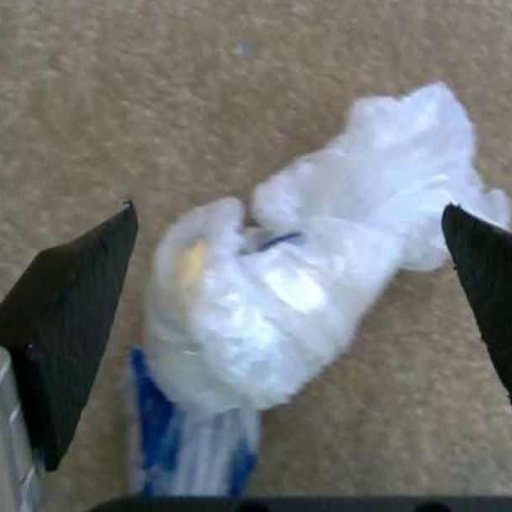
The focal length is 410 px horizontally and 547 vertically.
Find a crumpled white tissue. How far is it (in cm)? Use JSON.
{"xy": [322, 253], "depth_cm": 14.0}
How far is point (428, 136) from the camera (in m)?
0.163
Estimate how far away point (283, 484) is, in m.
0.161
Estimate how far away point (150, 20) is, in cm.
21.3
